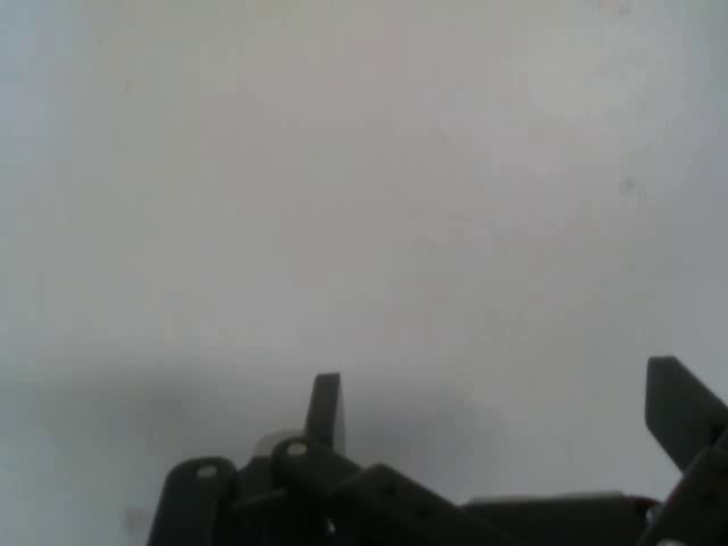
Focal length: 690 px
how far away is the point at (176,88) from the camera in this shot
(in cm) Answer: 31.4
Please give distance of the point at (160,116) from the point at (147,180). (in cm) Answer: 3.0
Along the viewing direction, how far away is the point at (427,411), in cm? Answer: 32.7
What's the distance from my viewpoint to the point at (366,433), in cm? Answer: 32.8
If I'm looking through this camera, how far away is the point at (569,438), in cm? Answer: 32.7
Say the depth of the point at (160,116). (in cm) Answer: 31.5
Depth of the point at (147,180) from the viewer, in cm? Answer: 31.8
What distance separates the point at (529,250) from the camera, in cm? Answer: 31.8
